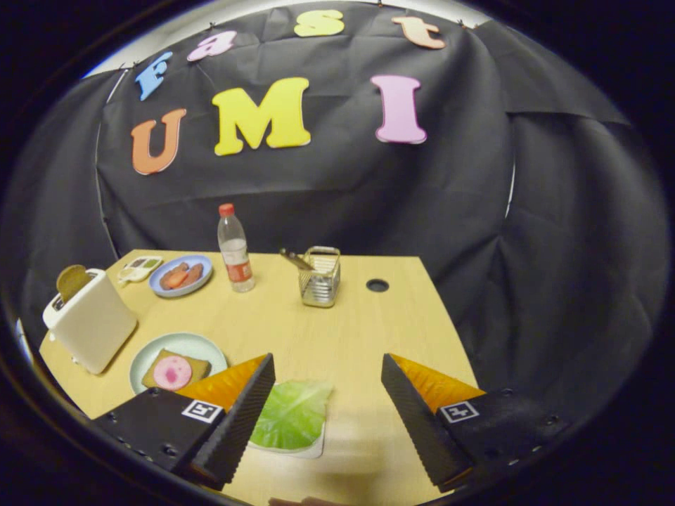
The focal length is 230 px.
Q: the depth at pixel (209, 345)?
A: Pixel (209, 345) sits about 30.7 centimeters away.
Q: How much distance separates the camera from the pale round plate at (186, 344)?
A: Roughly 30.9 centimeters.
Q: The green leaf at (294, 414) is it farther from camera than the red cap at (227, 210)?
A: no
